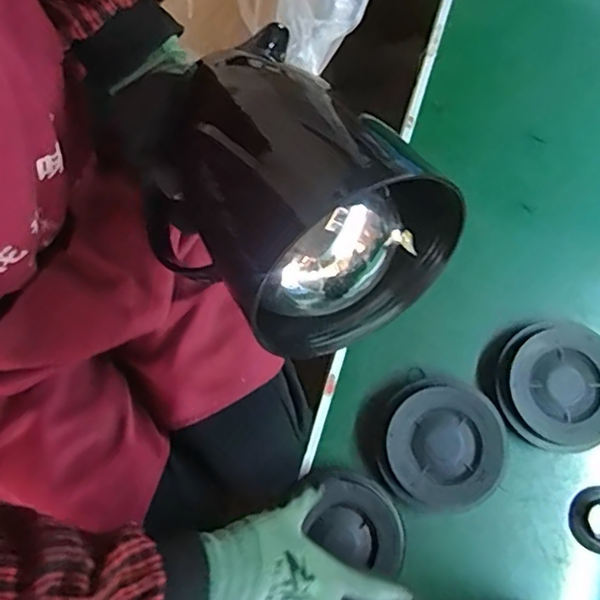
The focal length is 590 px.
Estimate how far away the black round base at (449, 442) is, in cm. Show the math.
Edge pixels: (441, 375), (441, 511)
Real span ≈ 12.8 cm
Span in the image = 511 - 375 = 136 px
Depth = focal length * real span / span in the image = 590 * 12.8 / 136 = 55.5 cm
